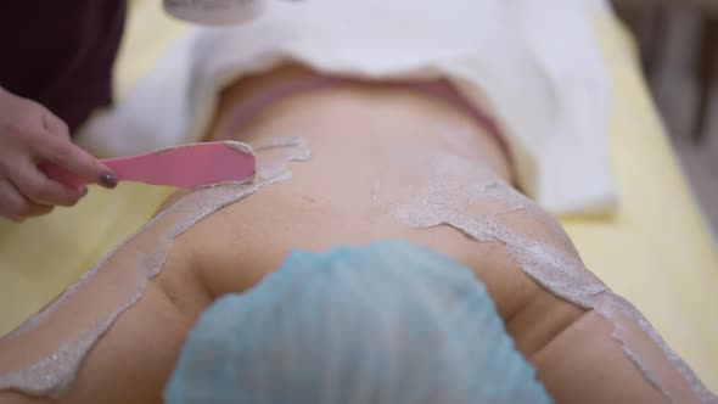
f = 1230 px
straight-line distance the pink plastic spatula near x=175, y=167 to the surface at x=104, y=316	170 mm
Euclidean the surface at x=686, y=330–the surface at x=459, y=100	341 mm
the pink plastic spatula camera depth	1037 mm
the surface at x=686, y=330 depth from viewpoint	1174 mm
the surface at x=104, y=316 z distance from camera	916 mm
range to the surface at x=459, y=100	1319 mm
